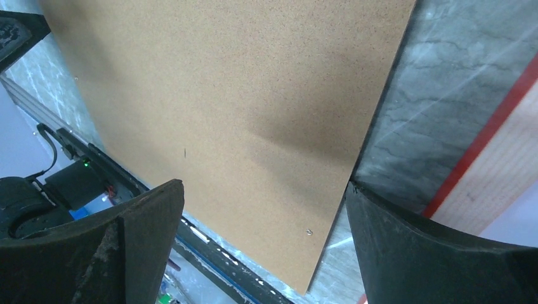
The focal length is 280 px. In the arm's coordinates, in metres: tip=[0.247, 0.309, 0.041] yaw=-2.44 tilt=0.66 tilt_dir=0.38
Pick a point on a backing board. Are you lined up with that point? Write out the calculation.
Backing board: at (230, 87)
Where the gripper would land if lowered straight down: (290, 160)
Offset right in the image ≈ -0.042 m
Offset up in the image ≈ 0.037 m
Image right, in the arm's axes = (cos(yaw), sin(yaw)) = (cos(-2.44), sin(-2.44)) = (-0.764, -0.645)
Image up, in the arm's axes = (-sin(yaw), cos(yaw)) = (0.645, -0.764)
Move = offset right * image right + offset up * image up = -0.042 * (-0.764, -0.645) + 0.037 * (0.645, -0.764) = (0.056, -0.001) m
New position = tip + move = (0.247, 0.309) + (0.056, -0.001) = (0.303, 0.308) m
Length of the move = sqrt(0.056^2 + (-0.001)^2) = 0.056 m
Lined up (within 0.02 m)? 0.056 >= 0.02, so no
